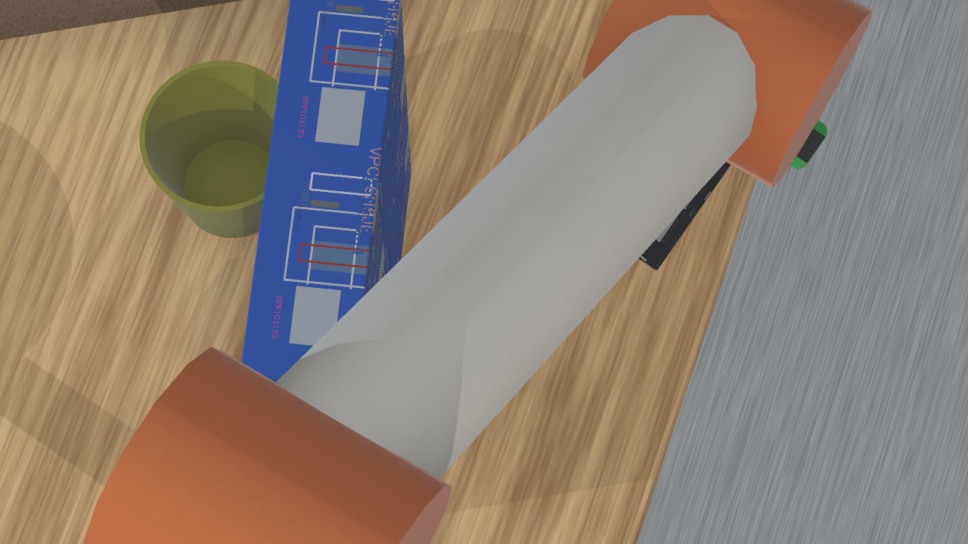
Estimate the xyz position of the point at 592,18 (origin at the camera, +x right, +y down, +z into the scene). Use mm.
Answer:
(67, -156, 1619)

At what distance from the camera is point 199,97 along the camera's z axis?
5.042 ft

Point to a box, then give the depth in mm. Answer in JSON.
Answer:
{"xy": [330, 176], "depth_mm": 1295}

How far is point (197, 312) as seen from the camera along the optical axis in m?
1.560

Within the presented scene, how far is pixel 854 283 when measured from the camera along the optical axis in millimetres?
2354

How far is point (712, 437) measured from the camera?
231.1cm

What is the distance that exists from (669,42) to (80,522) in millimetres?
622

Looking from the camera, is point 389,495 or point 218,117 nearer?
point 389,495

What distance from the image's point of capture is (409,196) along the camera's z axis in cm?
158.3

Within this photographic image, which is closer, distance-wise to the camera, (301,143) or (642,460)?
(301,143)

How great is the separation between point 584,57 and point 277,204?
0.373 m

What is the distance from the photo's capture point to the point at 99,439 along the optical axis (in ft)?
5.042

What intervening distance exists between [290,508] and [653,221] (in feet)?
0.750

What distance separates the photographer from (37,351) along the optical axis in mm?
1552

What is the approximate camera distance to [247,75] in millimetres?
1517

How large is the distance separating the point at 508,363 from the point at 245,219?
24.62 inches

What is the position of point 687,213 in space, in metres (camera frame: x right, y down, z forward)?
(0.108, -0.031, 1.403)

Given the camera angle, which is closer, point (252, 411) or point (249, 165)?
point (252, 411)
